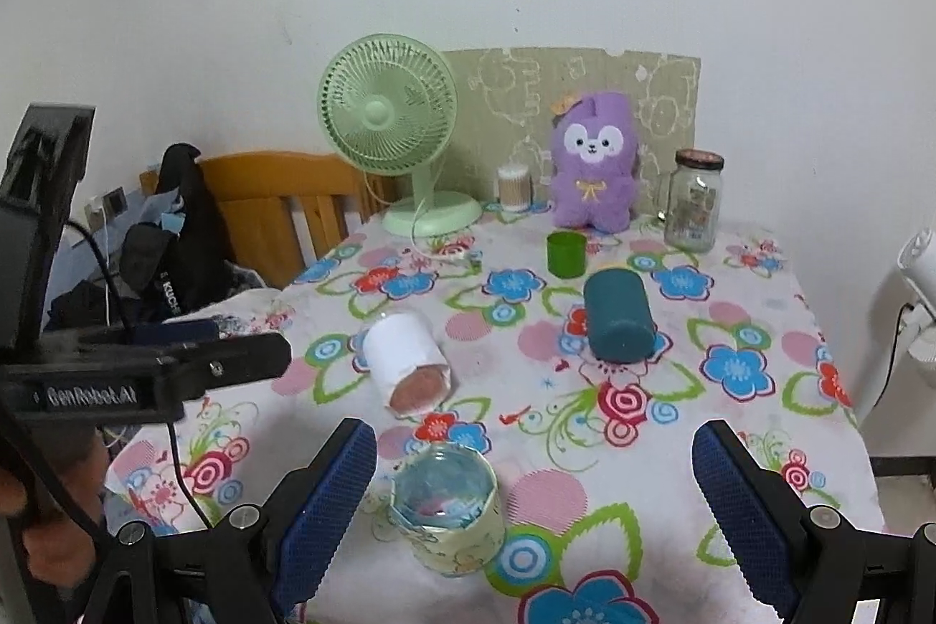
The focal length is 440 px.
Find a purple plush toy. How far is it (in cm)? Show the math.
Position in the image: (594, 138)
Edges: (553, 161), (634, 162)
Apparent size = √((634 − 553)² + (162 − 161)²) = 81 px
Physical size ≈ 12.7 cm
Depth = focal length × physical size / apparent size = 440 × 12.7 / 81 = 69.0 cm
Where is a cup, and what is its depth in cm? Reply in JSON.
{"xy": [447, 493], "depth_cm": 23.1}
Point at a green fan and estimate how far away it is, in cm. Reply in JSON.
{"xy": [386, 95], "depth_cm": 52.8}
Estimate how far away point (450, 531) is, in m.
0.213
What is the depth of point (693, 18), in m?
0.555
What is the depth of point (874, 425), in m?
0.889
